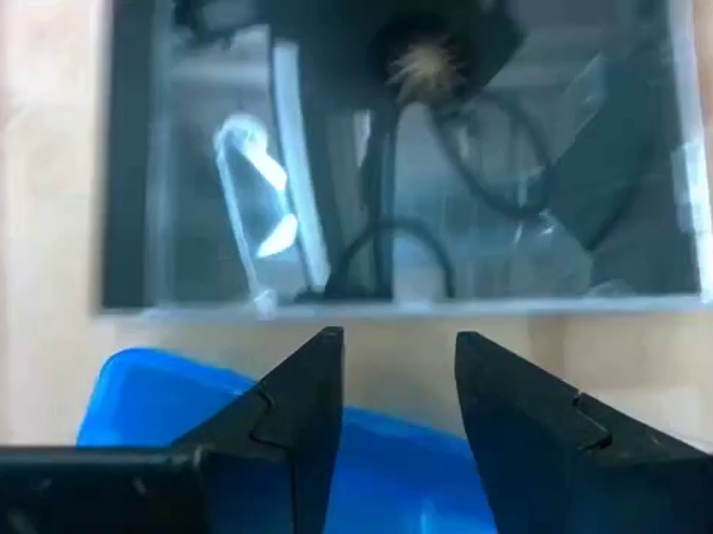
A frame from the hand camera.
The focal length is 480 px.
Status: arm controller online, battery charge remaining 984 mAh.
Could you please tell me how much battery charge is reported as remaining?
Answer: The reported remaining battery charge is 984 mAh.
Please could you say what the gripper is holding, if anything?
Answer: Nothing; its fingers are apart.
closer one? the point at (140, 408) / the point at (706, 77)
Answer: point at (140, 408)
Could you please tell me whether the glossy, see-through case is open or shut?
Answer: The glossy case appears to be shut.
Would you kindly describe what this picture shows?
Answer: A glossy, dark, see-through case with reflections on it lies on a light wooden surface, with a bright blue plastic object and two black gripper fingers in front of it.
